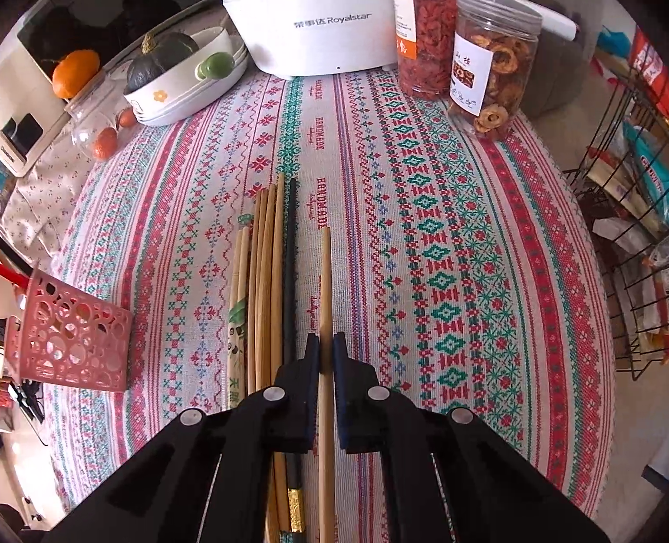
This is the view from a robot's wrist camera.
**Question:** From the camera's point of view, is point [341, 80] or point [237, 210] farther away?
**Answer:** Point [341, 80].

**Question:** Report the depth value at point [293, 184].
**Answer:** 0.182 m.

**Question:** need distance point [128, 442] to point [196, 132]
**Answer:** 0.304 m.

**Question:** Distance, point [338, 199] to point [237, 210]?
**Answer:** 0.074 m.

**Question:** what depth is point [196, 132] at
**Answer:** 0.232 m.

